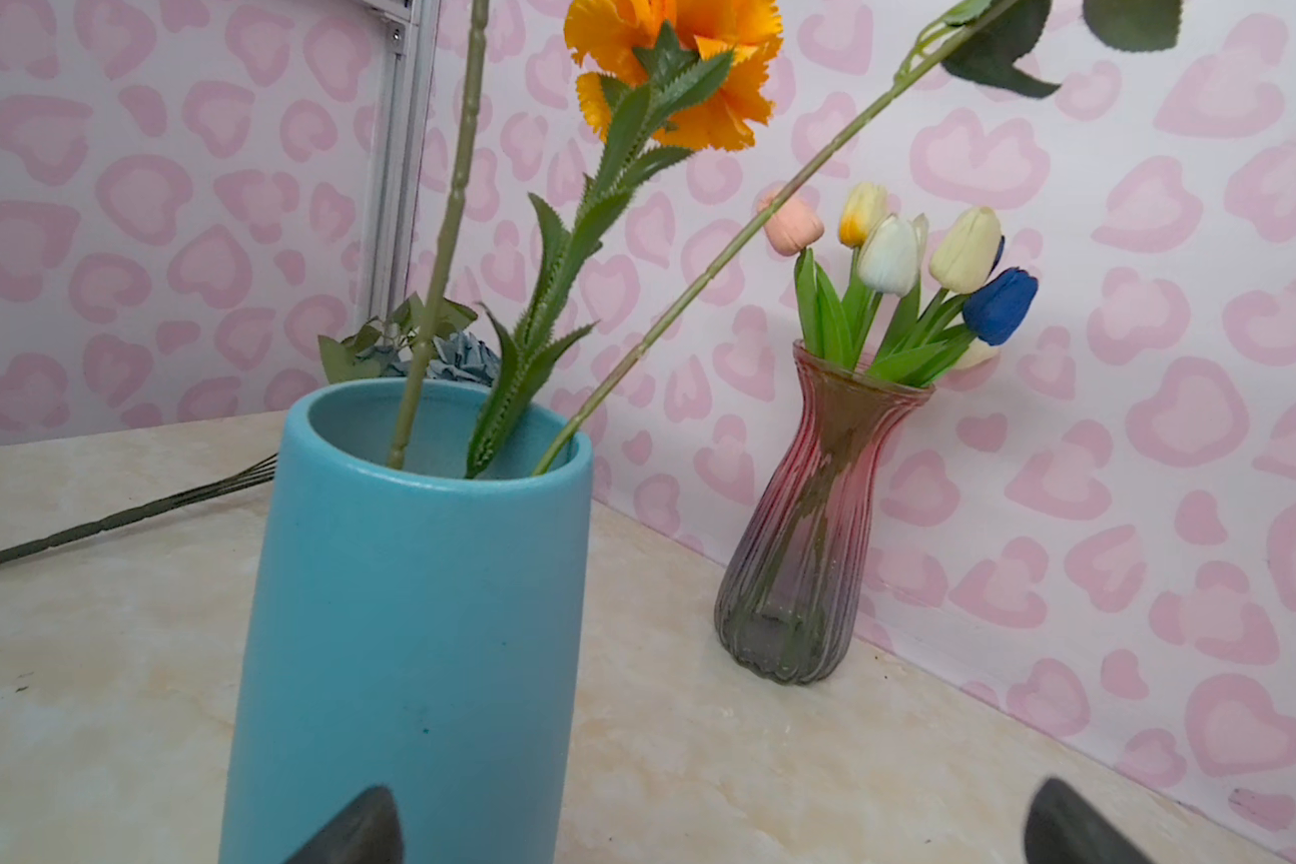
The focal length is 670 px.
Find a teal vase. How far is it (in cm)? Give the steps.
Position in the image: (411, 669)
Opposite edges: (241, 685), (570, 730)
Size in pixels = √((570 − 241)² + (730 − 685)²) = 332 px
Physical size ≈ 7.9 cm
Depth = focal length × physical size / size in pixels = 670 × 7.9 / 332 = 15.9 cm
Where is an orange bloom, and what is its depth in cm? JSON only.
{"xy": [674, 30], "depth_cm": 23.2}
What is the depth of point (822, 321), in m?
0.44
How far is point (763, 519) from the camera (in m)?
0.49
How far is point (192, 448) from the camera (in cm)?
55.8
